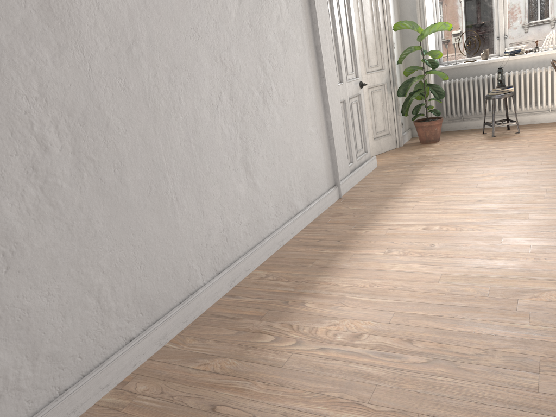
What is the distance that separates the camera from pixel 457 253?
10.2 ft

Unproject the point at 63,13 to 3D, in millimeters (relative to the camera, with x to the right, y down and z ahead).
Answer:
(-954, -883, 2138)

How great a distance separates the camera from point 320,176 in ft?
14.6

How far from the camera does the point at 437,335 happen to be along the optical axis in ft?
7.50

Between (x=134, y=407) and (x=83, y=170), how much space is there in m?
1.10

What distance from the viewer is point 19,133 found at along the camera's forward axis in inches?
77.2

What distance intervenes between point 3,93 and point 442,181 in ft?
12.9

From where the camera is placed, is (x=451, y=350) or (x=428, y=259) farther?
(x=428, y=259)

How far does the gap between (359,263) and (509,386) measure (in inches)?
56.3

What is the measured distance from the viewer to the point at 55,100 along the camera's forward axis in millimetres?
2101

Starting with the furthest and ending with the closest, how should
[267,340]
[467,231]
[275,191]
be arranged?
[275,191], [467,231], [267,340]

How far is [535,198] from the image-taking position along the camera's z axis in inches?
151

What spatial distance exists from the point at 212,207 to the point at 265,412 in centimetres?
142

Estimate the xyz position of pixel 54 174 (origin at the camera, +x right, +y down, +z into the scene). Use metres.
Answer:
(-0.97, -0.17, 2.09)

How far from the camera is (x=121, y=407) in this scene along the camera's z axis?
218 cm

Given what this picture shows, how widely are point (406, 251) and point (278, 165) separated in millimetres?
1193

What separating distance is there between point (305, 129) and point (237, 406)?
8.84 feet

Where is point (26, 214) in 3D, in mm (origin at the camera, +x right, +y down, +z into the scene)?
(-1038, 9, 1985)

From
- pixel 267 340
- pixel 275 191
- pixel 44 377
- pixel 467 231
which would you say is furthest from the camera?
pixel 275 191

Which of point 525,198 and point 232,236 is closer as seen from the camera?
point 232,236

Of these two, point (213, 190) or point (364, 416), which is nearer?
point (364, 416)

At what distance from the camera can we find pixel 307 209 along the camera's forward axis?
418 cm

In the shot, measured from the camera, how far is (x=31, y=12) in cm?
201
